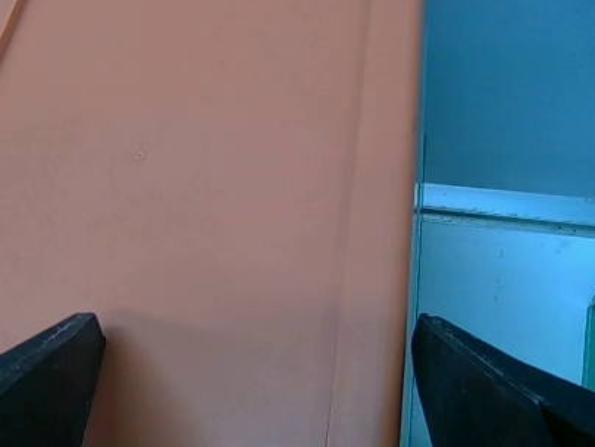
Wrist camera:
- whether pixel [222, 18] is farther from the viewer than pixel [428, 243]
- No
- ok so pixel [440, 278] and pixel [2, 106], which one is further away from the camera in this shot
- Pixel [440, 278], I'd say.
- Does the camera see pixel [71, 6] at a greater distance than pixel [83, 150]?
- Yes
- What's the camera's distance to pixel [94, 385]? In cm, please. Round it.
- Maybe 14 cm.
- Determine the distance from pixel [94, 385] to pixel [2, 106]. In cm, please. Round it.
- Looks like 11 cm.
